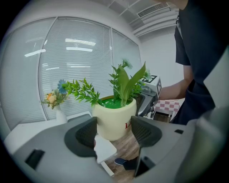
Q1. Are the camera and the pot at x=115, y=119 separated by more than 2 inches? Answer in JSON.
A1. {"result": true}

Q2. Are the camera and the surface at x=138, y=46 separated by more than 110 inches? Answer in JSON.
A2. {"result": false}

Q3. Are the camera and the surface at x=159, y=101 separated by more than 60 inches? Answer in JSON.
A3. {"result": false}

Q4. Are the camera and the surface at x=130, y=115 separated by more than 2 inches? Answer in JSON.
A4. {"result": true}

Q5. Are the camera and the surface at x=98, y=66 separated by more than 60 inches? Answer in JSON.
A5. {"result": false}

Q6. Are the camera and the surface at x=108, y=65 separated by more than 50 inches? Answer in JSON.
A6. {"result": false}

